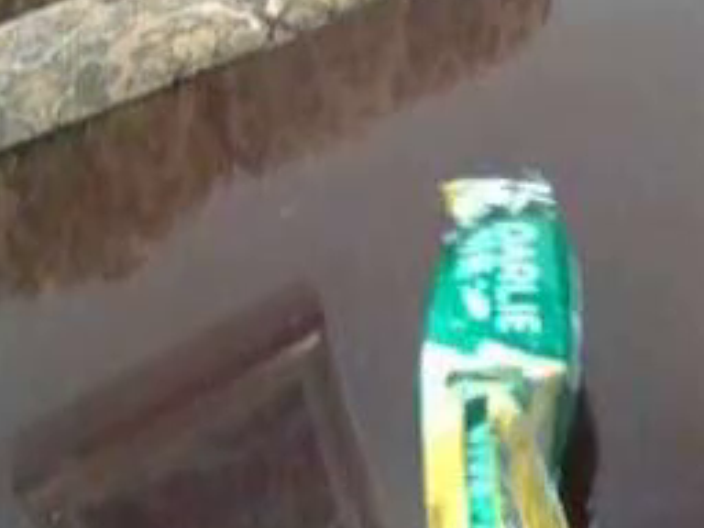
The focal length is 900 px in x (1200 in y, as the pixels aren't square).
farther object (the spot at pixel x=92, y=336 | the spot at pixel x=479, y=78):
spot at pixel x=479, y=78
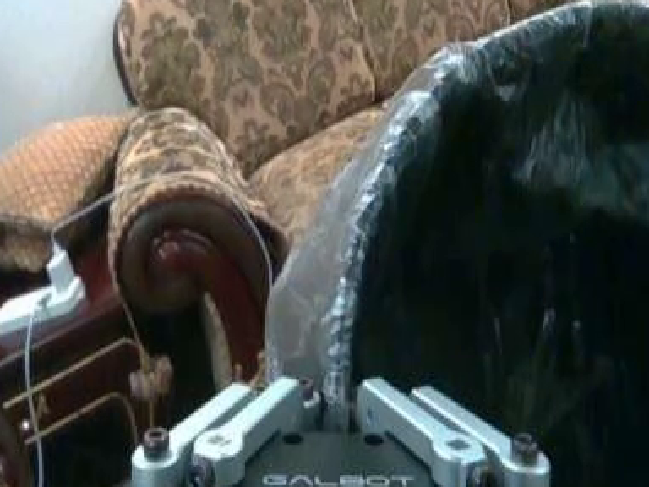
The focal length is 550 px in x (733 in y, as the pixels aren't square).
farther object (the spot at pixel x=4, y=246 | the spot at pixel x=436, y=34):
spot at pixel x=436, y=34
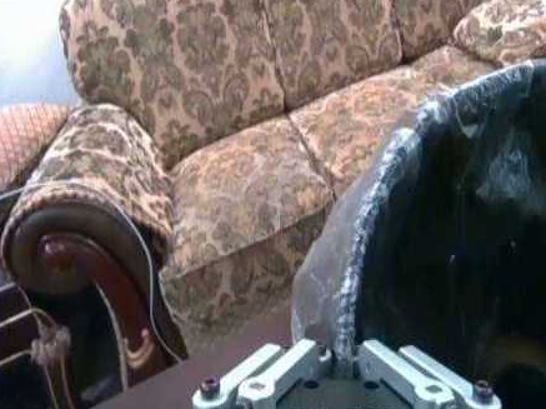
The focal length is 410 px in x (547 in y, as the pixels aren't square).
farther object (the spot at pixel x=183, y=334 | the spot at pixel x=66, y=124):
spot at pixel x=66, y=124
